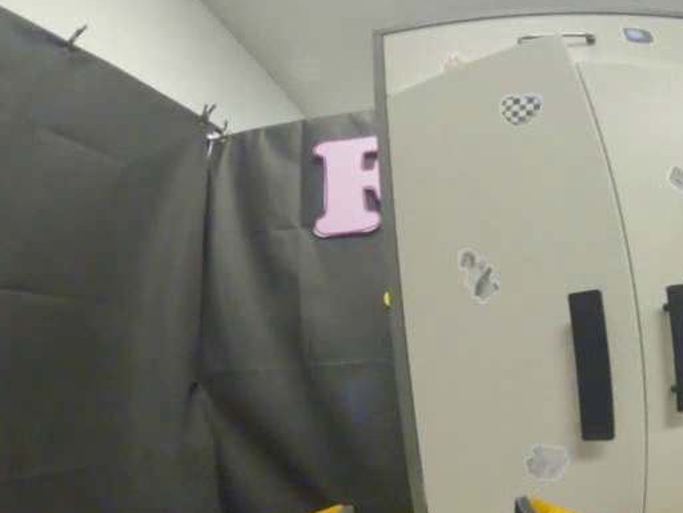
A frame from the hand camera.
Operator: the camera and the grey cabinet seen at (597, 337) less than 0.2 m apart? Return a boolean.
Robot: False
Operator: Range to the black handle seen at (682, 349)?
Robot: 0.298 m
Operator: What is the true 3D distance from the surface at (89, 184) to the grey cabinet seen at (597, 337)?
Robot: 1.040 m
